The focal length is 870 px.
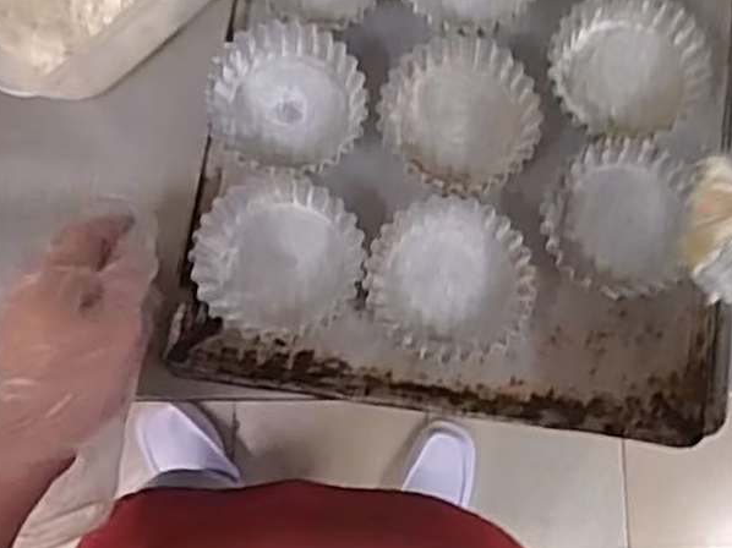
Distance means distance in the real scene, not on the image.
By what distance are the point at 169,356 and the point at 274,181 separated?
0.402ft

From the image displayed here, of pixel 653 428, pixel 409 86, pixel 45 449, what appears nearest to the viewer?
pixel 45 449

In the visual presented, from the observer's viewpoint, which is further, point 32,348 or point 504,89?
point 504,89

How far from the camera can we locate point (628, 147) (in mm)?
520

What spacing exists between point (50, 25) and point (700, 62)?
421 millimetres

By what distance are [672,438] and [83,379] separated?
0.33 metres

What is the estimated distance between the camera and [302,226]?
55.1 cm

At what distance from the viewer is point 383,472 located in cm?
134.2

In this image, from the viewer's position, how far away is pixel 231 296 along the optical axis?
1.795 ft

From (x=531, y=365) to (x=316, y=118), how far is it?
0.21 meters

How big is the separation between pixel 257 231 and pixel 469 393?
166 millimetres

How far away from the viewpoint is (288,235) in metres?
0.55

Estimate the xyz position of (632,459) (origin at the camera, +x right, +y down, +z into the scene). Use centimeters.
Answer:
(41.1, 28.5, 132.1)

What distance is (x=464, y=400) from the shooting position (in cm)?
52.1

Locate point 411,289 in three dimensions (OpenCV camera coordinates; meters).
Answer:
(0.030, 0.009, 0.542)

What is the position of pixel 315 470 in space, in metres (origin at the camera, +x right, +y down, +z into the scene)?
(-0.074, 0.299, 1.364)

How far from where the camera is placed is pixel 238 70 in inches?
22.26

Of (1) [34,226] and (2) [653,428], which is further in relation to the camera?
(1) [34,226]

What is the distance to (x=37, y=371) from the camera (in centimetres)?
43.3

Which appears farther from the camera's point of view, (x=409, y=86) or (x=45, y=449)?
(x=409, y=86)

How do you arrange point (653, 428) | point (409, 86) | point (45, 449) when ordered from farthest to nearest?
1. point (409, 86)
2. point (653, 428)
3. point (45, 449)

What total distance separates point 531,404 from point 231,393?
181mm

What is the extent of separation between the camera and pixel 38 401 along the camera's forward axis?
42.7cm
